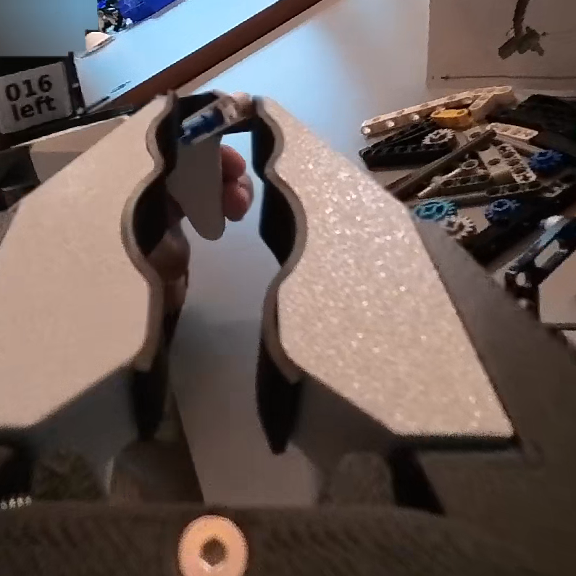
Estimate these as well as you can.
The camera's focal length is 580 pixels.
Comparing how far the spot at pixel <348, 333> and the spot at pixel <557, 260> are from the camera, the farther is the spot at pixel <557, 260>.
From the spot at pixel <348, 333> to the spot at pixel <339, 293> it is 7 mm.
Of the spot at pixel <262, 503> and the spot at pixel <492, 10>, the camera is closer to the spot at pixel <262, 503>.
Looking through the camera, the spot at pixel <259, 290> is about 298 mm away.
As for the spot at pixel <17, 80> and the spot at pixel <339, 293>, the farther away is the spot at pixel <17, 80>.
